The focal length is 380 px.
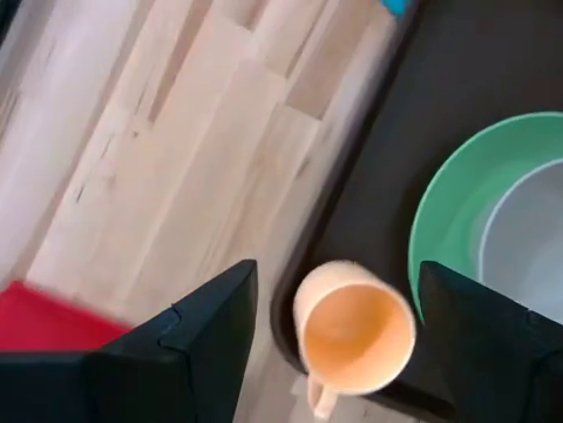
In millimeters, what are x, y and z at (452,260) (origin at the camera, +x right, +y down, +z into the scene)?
(167, 48, 359)

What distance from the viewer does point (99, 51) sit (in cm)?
34.3

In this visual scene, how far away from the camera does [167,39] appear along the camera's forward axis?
0.34m

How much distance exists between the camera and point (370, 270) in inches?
14.22

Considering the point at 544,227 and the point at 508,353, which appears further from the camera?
the point at 544,227

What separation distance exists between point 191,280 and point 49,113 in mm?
191

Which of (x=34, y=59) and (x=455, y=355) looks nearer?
(x=455, y=355)

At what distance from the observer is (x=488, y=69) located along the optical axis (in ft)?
1.15

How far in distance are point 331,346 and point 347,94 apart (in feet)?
0.77

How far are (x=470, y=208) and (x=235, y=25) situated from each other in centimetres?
27.9

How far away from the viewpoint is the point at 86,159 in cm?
35.0

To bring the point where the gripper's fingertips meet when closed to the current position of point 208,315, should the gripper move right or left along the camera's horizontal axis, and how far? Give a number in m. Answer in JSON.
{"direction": "left", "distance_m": 0.032}

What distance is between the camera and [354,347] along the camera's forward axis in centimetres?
34.0

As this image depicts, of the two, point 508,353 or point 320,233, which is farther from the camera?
point 320,233

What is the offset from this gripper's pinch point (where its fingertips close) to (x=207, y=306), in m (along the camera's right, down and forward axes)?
(-0.033, -0.001, -0.031)

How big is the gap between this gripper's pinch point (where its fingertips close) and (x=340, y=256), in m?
0.26

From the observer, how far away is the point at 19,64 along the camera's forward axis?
1.122ft

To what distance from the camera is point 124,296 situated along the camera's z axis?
360mm

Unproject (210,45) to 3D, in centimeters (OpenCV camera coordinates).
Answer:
(-6.3, -14.8, 34.6)

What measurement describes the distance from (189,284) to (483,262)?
11.15 inches

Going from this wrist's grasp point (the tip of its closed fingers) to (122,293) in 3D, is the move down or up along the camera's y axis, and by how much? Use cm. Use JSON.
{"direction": "down", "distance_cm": 5.5}

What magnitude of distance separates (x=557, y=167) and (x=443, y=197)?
9.2cm

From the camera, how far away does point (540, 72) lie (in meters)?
0.35

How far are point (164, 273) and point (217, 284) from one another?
0.952 ft

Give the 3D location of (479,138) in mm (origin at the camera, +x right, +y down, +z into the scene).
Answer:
(173, -64, 320)
